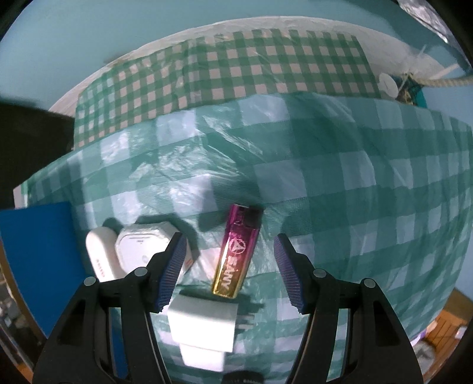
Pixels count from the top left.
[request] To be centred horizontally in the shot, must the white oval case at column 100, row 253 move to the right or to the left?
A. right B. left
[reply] A
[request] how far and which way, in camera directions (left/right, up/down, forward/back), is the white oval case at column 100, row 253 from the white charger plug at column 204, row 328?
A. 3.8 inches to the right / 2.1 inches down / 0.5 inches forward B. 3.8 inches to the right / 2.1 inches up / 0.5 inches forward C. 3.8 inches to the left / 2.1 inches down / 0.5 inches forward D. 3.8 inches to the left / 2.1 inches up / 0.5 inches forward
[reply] D
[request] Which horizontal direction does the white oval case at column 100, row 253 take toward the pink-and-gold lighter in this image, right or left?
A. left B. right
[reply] B
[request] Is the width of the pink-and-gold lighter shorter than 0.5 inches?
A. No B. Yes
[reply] A
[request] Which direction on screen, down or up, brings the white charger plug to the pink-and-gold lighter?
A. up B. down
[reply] A
